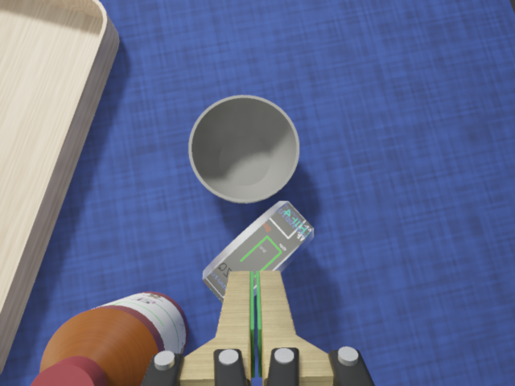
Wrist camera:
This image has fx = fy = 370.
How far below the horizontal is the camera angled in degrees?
80 deg

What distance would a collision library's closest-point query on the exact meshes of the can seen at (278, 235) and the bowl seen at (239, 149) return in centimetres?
0.8 centimeters

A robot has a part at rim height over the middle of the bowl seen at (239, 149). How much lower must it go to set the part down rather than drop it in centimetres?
4.1 centimeters

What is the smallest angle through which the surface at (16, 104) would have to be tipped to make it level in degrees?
0 deg

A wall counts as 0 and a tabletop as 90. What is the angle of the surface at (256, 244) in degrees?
89 deg

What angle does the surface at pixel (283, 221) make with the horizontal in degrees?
37 deg

